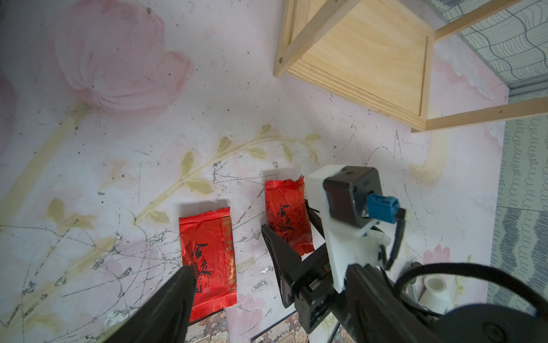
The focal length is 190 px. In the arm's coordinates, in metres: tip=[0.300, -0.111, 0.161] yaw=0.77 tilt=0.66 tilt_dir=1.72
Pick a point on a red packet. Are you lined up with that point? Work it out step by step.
Red packet: at (206, 229)
Going straight down, the gripper lands at: (222, 221)
Error right in the picture ~ -0.017 m
Error up in the picture ~ -0.006 m
Picture right, in the arm's axes = (cos(yaw), sin(yaw)) = (cos(0.77), sin(0.77)) = (0.718, 0.696)
Picture up, in the arm's axes = (-sin(yaw), cos(yaw)) = (-0.696, 0.718)
Move = error right * picture right + error up * picture up = -0.017 * (0.718, 0.696) + (-0.006) * (-0.696, 0.718) = (-0.008, -0.016) m
New position = tip + move = (0.300, -0.111) + (-0.008, -0.016) = (0.292, -0.127) m
Distance to move = sqrt((-0.008)**2 + (-0.016)**2) = 0.018 m
Lined up (within 0.02 m)? 0.018 < 0.02, so yes
